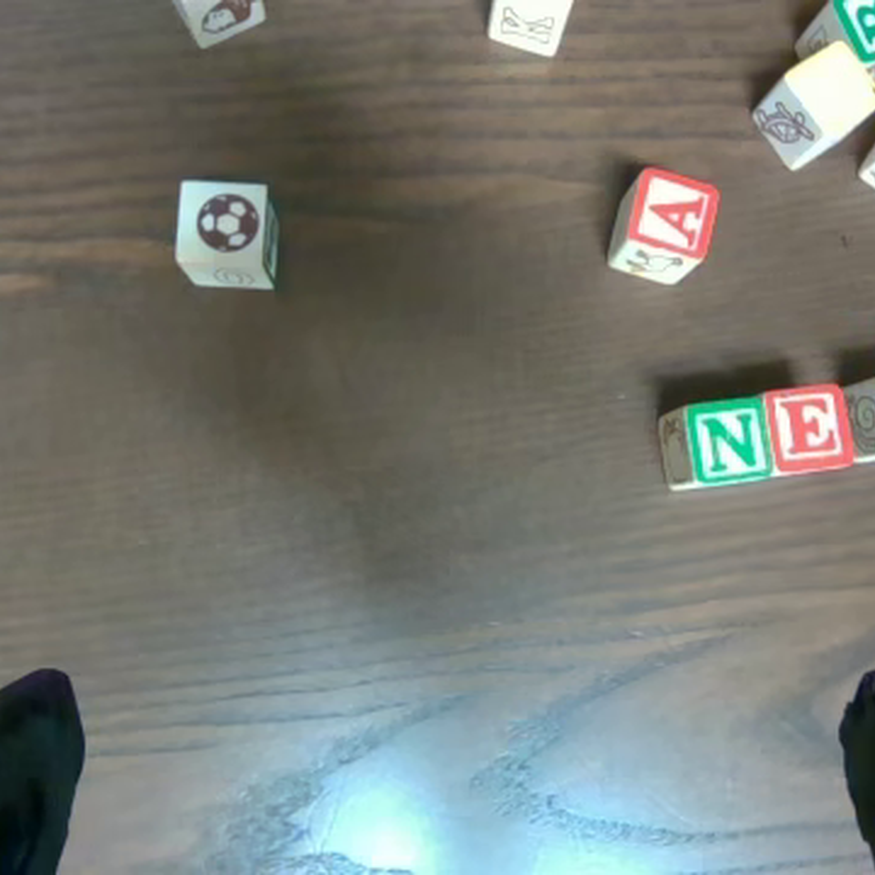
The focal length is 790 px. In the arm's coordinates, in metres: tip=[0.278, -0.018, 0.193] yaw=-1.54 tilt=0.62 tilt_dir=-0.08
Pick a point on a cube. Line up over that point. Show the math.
Cube: at (825, 96)
Where the gripper would land: (406, 612)
Gap right in the picture ≈ 0.154 m
Gap up in the picture ≈ 0.195 m
Picture right, in the arm's axes = (cos(yaw), sin(yaw)) = (cos(-1.54), sin(-1.54)) = (0.031, -1.000)
Picture up, in the arm's axes = (-sin(yaw), cos(yaw)) = (1.000, 0.031)
Move = gap right · picture right + gap up · picture up = 0.154 · (0.031, -1.000) + 0.195 · (1.000, 0.031) = (0.200, -0.148) m
Target = tip + move = (0.278, -0.018) + (0.200, -0.148) = (0.478, -0.166) m
Length of the move = √(0.200² + (-0.148)²) = 0.249 m
Lined up before the move (within 0.02 m)? 0.249 ≥ 0.02, so no
